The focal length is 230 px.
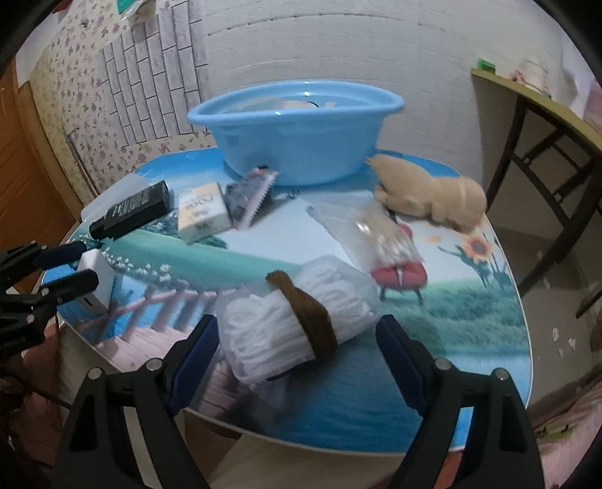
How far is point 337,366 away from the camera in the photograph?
11.9cm

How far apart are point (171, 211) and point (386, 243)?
22.8 centimetres

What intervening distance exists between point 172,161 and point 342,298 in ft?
1.309

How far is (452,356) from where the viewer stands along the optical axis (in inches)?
4.42

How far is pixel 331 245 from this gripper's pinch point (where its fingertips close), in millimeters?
73

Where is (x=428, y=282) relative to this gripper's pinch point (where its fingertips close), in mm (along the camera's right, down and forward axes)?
(96, -15, 23)

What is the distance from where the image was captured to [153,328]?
13.9 centimetres

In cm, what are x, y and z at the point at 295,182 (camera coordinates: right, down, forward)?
(-0.3, -7.2, 22.6)

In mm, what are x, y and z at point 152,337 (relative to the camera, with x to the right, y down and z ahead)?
(-105, 60, 134)

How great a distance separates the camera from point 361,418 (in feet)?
0.319

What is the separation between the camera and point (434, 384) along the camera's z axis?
0.060 metres

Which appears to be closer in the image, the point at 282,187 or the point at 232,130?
the point at 232,130

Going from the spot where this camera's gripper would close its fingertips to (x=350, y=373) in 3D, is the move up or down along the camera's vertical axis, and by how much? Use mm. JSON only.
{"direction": "down", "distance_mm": 31}

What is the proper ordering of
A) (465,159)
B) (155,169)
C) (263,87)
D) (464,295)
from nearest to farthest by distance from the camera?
(464,295), (263,87), (155,169), (465,159)

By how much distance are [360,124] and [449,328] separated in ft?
0.581

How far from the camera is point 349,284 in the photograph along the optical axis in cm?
11.8

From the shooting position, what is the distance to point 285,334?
0.102m

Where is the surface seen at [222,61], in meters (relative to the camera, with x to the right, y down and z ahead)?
(-0.260, -0.653, 0.550)

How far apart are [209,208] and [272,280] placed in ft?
0.359

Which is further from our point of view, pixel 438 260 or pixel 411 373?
pixel 438 260

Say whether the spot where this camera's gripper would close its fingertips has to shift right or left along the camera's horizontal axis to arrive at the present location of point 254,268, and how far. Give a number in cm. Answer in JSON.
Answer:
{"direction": "left", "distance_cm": 3.4}

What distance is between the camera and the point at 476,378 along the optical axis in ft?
0.185

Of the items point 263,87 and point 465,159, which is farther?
point 465,159

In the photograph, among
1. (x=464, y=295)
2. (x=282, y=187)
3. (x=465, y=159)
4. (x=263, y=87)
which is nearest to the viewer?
(x=464, y=295)

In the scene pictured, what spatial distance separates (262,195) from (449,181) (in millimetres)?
168

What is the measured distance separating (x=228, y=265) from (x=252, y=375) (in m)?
0.098

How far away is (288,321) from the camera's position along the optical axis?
105 millimetres
